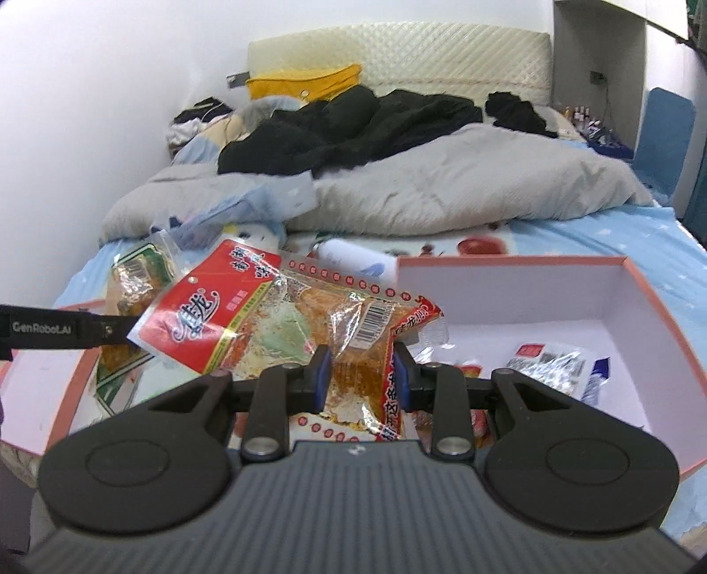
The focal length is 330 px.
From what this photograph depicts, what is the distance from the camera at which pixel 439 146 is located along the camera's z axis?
2.462 feet

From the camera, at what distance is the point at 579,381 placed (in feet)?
0.97

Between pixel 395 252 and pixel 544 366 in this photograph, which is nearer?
pixel 544 366

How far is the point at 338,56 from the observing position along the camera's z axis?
1.56m

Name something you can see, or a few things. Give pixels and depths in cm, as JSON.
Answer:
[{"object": "pink-rimmed box", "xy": [636, 300], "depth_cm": 31.8}]

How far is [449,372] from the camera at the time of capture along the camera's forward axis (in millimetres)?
93

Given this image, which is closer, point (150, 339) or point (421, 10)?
point (150, 339)

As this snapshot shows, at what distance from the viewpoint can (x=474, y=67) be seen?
1514 mm

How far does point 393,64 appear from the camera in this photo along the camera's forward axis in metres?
1.57

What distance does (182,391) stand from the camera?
0.07 meters

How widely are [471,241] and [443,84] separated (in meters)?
1.44

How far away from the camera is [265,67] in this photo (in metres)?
1.64

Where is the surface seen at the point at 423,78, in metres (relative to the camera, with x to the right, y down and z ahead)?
(0.359, -1.097, 1.595)

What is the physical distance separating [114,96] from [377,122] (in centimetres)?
135.2

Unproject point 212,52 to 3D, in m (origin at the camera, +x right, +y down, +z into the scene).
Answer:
(-0.967, -1.447, 1.633)

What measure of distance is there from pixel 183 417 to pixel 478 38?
2.04 metres

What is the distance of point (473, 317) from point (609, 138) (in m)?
1.83

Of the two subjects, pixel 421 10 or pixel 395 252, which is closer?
pixel 395 252
